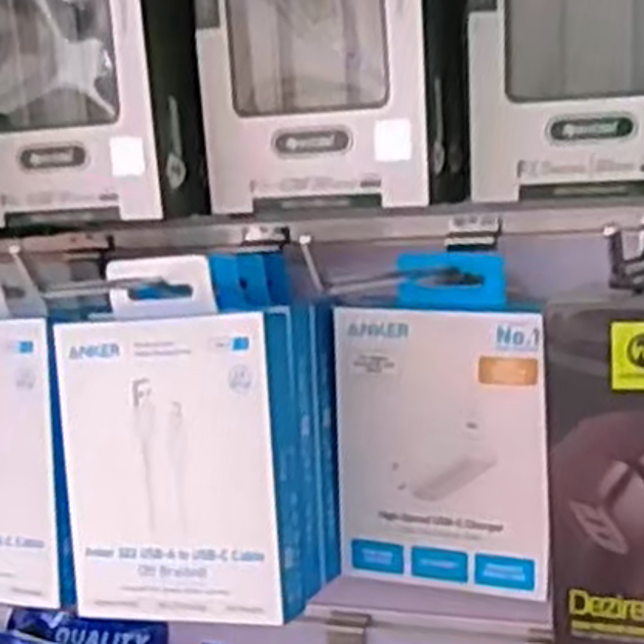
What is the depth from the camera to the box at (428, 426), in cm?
50.3
